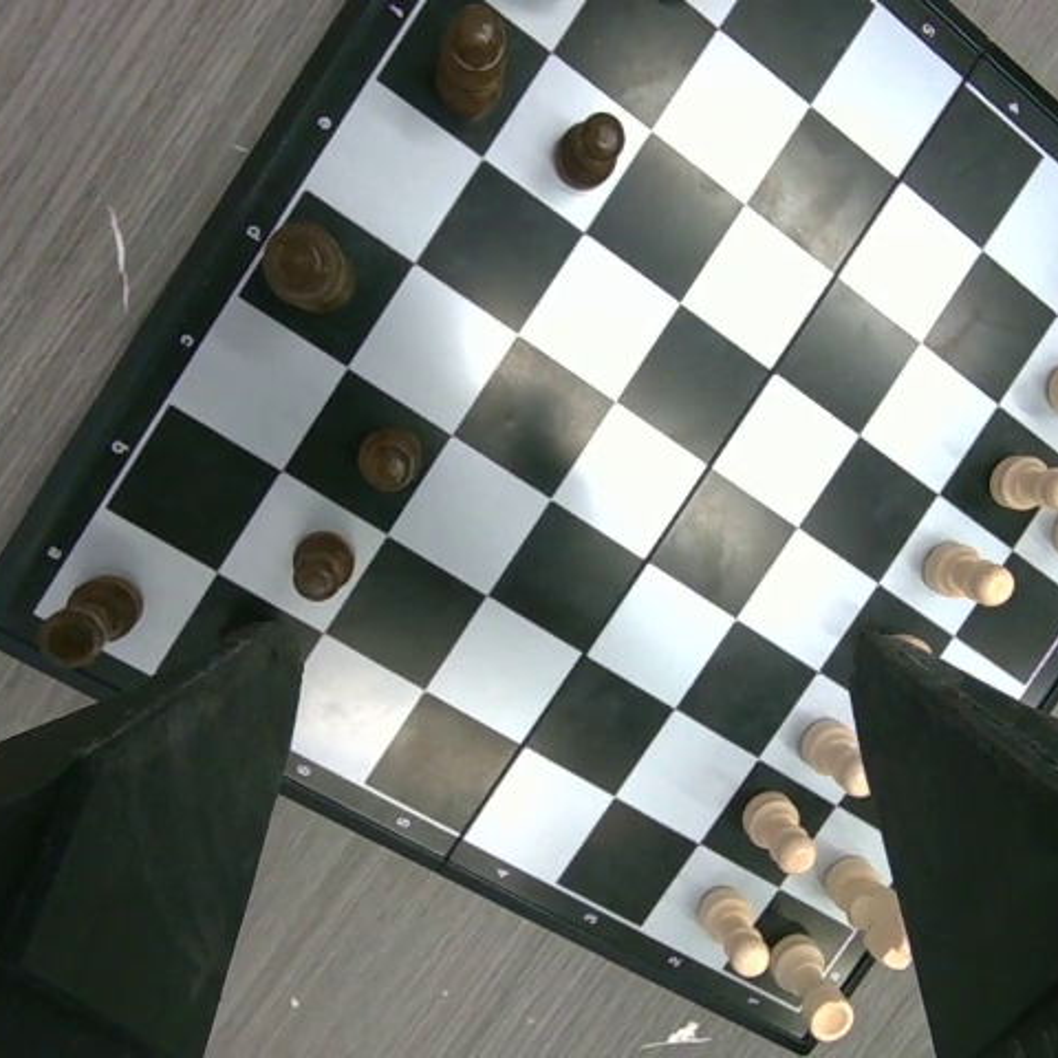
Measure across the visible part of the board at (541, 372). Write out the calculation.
True span ~ 28.0 cm
Opposite edges: (237, 183), (1056, 693)
Span in the image = sqrt((1056 - 237)**2 + (693 - 183)**2) = 965 px
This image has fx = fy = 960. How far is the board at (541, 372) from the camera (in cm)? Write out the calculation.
Depth = focal length * true span / span in the image = 960 * 28.0 / 965 = 27.9 cm
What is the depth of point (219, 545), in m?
0.247
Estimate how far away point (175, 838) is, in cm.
10.5
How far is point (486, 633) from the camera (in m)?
0.264
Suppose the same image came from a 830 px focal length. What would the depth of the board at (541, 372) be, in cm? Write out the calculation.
Depth = focal length * true span / span in the image = 830 * 28.0 / 965 = 24.1 cm
